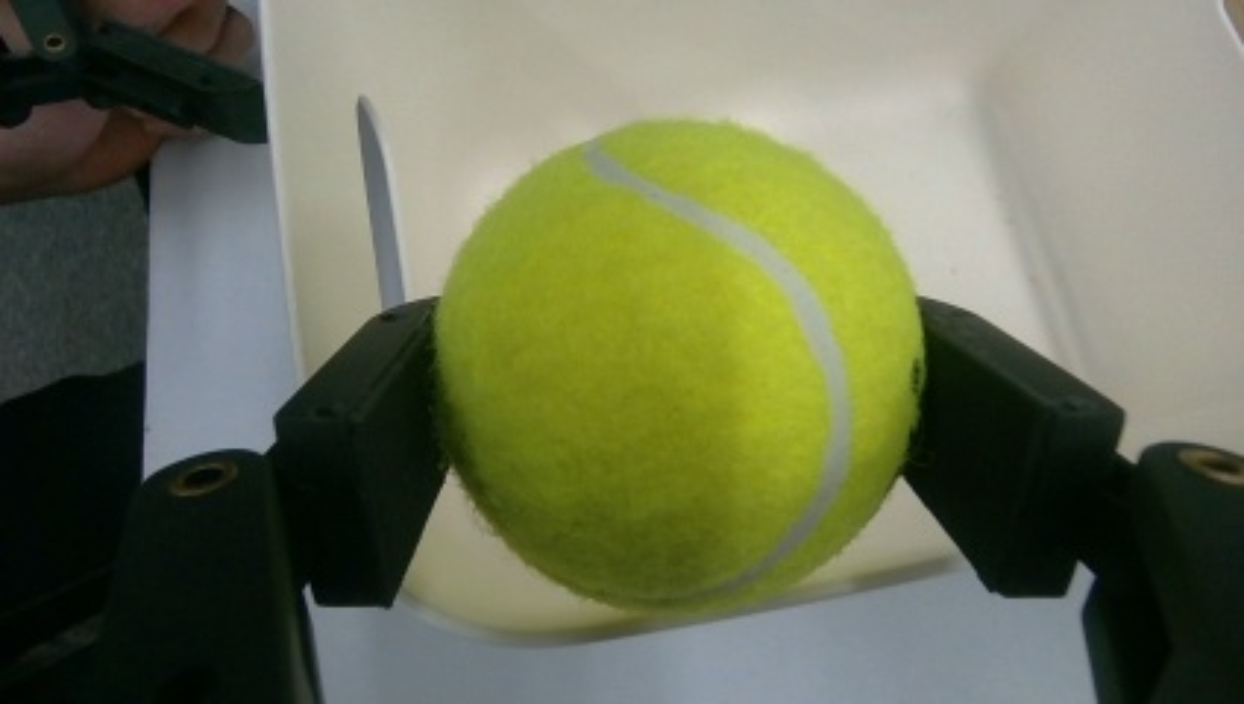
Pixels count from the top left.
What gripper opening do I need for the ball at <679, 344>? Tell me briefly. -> 0.062 meters
